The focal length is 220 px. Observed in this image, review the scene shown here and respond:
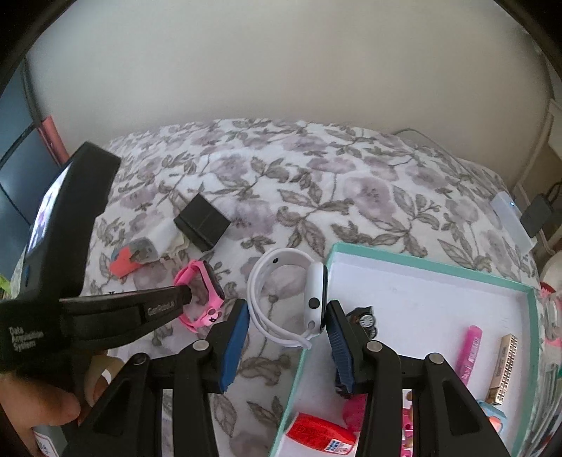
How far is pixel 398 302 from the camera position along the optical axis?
0.18 m

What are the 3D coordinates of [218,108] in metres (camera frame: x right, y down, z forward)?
(-0.168, -0.351, 0.445)

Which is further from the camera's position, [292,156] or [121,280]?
[292,156]

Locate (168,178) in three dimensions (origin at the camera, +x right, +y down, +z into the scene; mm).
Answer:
(-192, -115, 307)

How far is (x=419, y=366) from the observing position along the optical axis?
6.4 centimetres

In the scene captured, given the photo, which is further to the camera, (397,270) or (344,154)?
(344,154)

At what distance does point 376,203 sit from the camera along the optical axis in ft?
0.83

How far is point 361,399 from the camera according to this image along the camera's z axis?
0.12 m

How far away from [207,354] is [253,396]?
0.12 meters

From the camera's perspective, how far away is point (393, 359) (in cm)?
6.5

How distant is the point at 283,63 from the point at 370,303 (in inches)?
18.23

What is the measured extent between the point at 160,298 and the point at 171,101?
0.62 meters

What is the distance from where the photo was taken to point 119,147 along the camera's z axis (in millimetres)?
484

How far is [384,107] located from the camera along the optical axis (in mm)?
339

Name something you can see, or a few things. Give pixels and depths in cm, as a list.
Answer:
- white watch [309, 292]: 11.0 cm
- teal-rimmed white tray [422, 260]: 17.5 cm
- white smartwatch [292, 292]: 20.3 cm

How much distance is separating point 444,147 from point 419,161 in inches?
5.60

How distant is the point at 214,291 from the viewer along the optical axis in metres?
0.18

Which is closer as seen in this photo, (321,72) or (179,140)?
(321,72)
